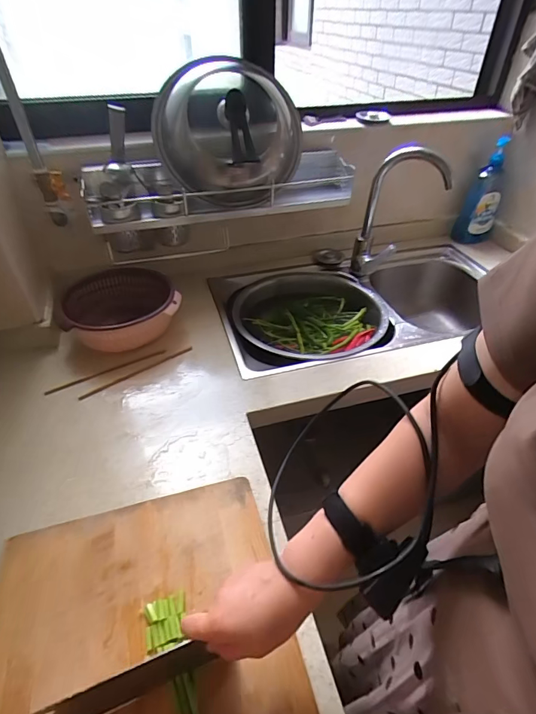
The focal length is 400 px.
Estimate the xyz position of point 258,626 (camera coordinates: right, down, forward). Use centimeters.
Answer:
(-0.9, 24.0, 35.5)

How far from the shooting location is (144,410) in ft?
2.370

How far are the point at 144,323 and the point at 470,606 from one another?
0.680 metres

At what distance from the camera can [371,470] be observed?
0.376 m

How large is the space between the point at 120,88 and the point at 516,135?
1897mm

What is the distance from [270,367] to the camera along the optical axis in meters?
0.811

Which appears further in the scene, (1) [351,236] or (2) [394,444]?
(1) [351,236]

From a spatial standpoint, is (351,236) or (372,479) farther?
(351,236)

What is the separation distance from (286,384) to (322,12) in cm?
161.7

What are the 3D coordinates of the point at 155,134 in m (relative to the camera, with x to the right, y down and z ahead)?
(-0.266, -0.525, 0.942)

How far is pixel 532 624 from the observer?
0.221 m

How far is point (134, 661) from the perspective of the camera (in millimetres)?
428

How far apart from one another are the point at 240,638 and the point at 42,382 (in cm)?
61.5

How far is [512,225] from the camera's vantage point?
110.1 cm

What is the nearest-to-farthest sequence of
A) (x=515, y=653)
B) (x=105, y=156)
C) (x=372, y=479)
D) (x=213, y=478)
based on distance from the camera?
(x=515, y=653) < (x=372, y=479) < (x=213, y=478) < (x=105, y=156)

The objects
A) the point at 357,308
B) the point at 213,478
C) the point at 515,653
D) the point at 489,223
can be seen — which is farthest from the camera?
the point at 489,223

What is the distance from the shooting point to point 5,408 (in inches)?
28.48

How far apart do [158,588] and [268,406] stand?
335mm

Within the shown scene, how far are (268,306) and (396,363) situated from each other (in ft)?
1.345

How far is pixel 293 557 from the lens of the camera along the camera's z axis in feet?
1.237

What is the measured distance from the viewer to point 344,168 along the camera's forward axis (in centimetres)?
95.3

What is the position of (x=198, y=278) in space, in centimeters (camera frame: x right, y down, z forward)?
(-18.7, -21.1, 106.9)

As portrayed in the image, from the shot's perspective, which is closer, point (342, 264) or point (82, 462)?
point (82, 462)
